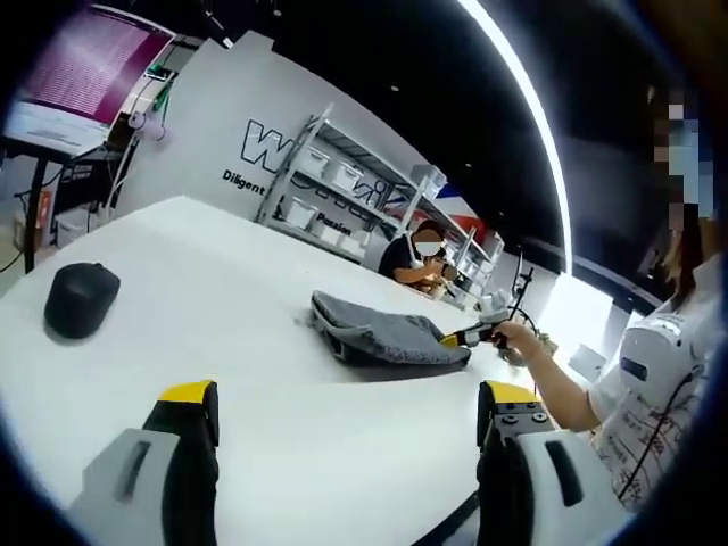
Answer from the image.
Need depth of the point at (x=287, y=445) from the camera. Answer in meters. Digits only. 0.13
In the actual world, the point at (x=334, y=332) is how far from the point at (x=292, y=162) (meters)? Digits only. 2.58
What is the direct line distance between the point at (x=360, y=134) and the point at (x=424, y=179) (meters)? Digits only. 1.10
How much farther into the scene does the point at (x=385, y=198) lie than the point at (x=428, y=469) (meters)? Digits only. 3.31
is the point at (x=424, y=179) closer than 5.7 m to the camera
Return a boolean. True
